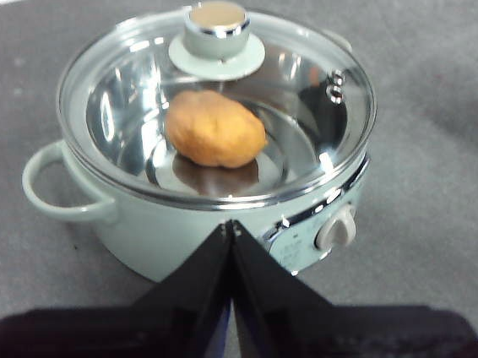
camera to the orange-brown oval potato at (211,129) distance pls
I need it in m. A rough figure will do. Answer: 0.32 m
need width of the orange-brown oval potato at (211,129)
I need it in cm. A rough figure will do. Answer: 6 cm
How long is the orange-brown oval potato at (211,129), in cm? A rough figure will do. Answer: 9 cm
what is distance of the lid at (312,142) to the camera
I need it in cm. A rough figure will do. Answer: 36 cm
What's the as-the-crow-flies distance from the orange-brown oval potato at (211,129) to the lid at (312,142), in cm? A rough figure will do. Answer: 10 cm
